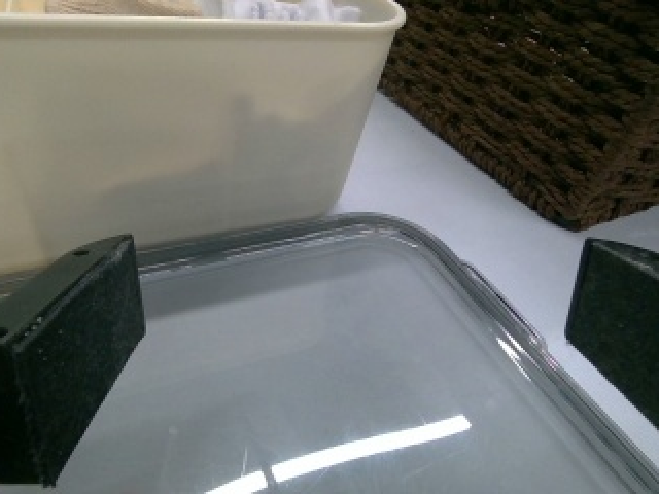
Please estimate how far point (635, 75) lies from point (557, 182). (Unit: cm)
The distance separating point (635, 75) and point (557, 182) is roughly 5.0 cm.
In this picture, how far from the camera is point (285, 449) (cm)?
From where the picture was taken, point (285, 449) is about 10.8 cm away.
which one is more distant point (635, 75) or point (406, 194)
Depth comparison of point (635, 75) and point (406, 194): the farther is point (406, 194).
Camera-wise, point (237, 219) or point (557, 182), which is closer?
Weighing point (237, 219) against point (557, 182) for camera distance, the nearer is point (237, 219).
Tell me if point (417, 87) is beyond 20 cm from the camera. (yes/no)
Yes
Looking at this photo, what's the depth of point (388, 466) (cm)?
The depth at point (388, 466) is 11.0 cm.
